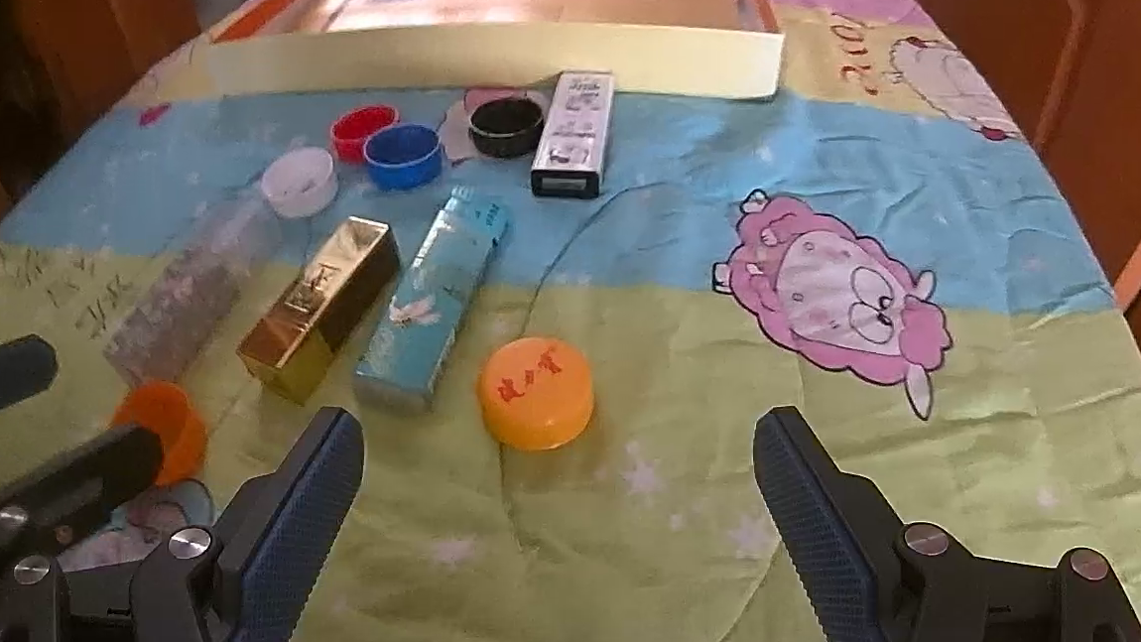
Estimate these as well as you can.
Query: the printed orange lid at pixel (533, 385) how wide
A) 4.9 in
B) 0.5 in
C) 1.1 in
D) 2.3 in
Result: C)
Query: Does the gold box at pixel (290, 349) or the white cap sit farther from the camera?
A) the gold box
B) the white cap
Result: B)
Query: How far is the white cap at pixel (302, 179) from the printed orange lid at pixel (533, 385)?
A) 5.4 in
B) 2.5 in
Result: A)
